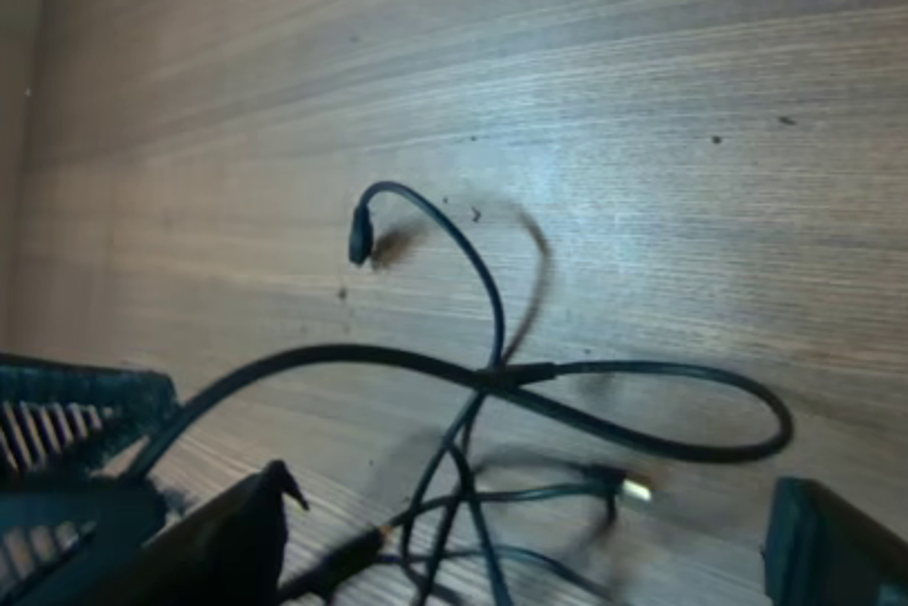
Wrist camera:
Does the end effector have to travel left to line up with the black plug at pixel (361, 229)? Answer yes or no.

yes

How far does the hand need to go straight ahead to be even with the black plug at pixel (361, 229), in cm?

36.6 cm

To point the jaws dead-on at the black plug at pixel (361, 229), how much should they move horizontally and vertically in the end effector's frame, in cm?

left 11.7 cm, down 11.6 cm

